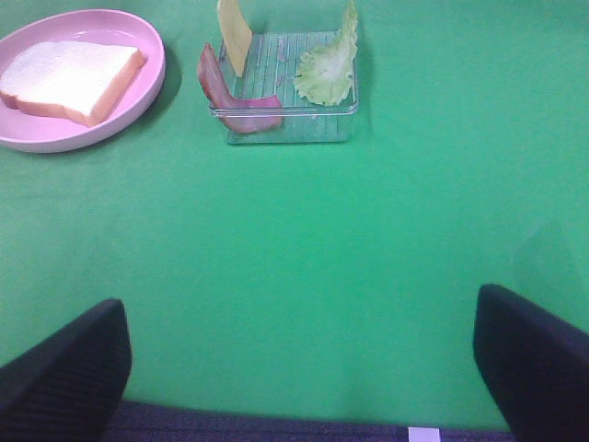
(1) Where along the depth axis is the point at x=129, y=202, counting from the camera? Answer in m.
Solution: 0.416 meters.
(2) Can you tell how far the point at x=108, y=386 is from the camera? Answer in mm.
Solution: 107 millimeters.
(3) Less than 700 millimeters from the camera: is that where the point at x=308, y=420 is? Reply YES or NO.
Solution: YES.
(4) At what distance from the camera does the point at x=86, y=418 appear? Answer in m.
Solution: 0.098 meters.
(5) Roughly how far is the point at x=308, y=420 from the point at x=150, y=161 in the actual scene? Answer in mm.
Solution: 272 millimeters.
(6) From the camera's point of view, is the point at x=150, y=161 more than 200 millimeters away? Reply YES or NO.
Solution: YES.
